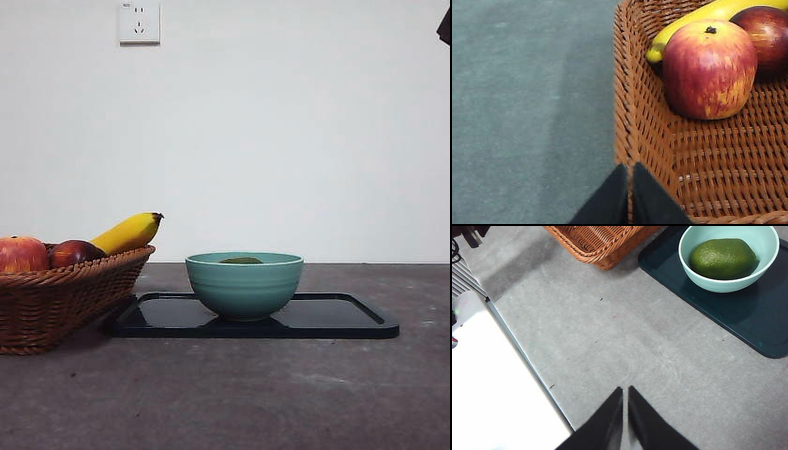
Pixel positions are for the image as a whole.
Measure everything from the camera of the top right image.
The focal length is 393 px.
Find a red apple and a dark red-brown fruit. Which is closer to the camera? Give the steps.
Red apple: pixel (708, 67), depth ≈ 26.9 cm
Dark red-brown fruit: pixel (767, 39), depth ≈ 31.0 cm
Compare the depths: 26.9 < 31.0
Answer: red apple
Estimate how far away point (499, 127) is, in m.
0.340
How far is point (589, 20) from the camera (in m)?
0.512
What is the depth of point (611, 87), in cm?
37.8
